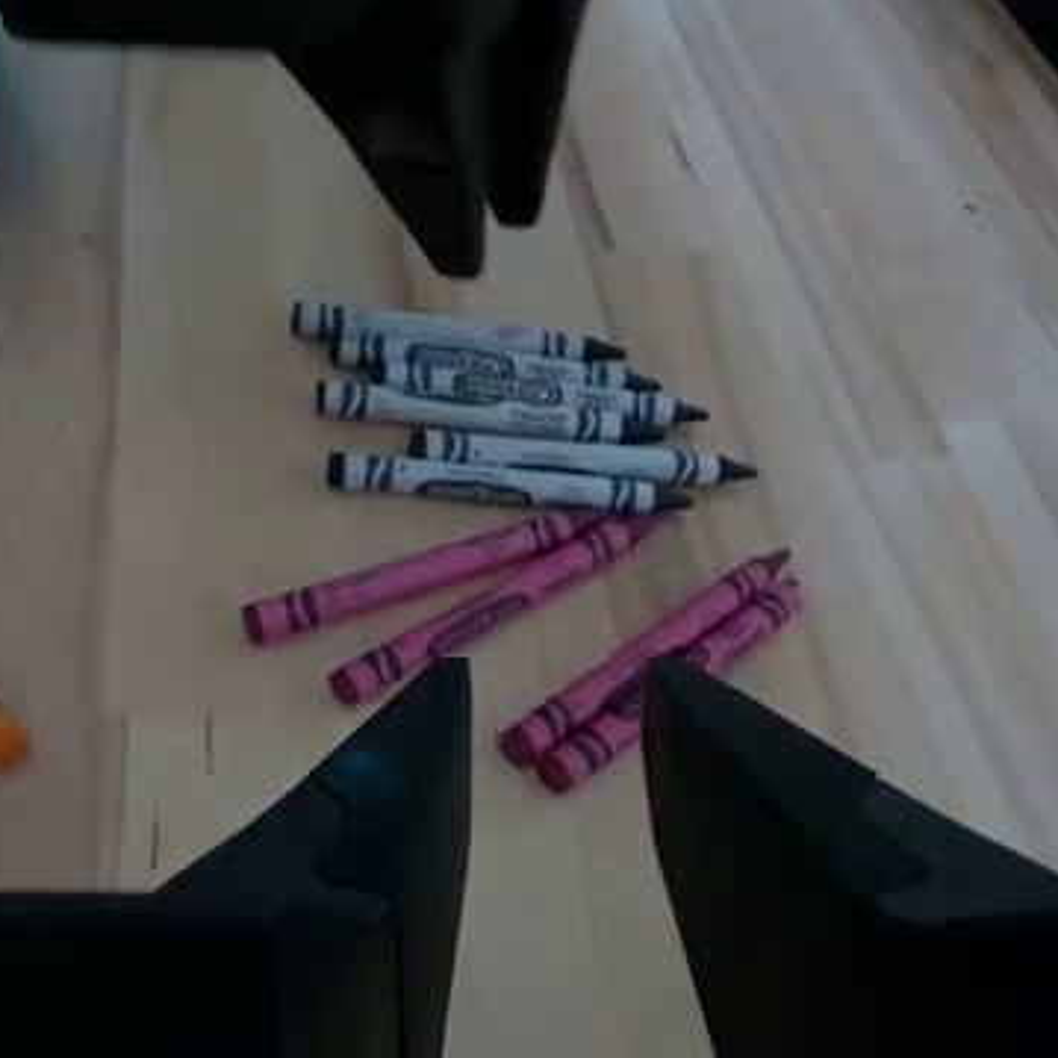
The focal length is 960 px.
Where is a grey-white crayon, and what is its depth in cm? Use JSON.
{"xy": [369, 473], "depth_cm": 22.9}
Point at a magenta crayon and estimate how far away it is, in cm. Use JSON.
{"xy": [552, 573], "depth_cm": 22.4}
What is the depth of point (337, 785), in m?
0.07
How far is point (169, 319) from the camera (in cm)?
25.2
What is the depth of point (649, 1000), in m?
0.18
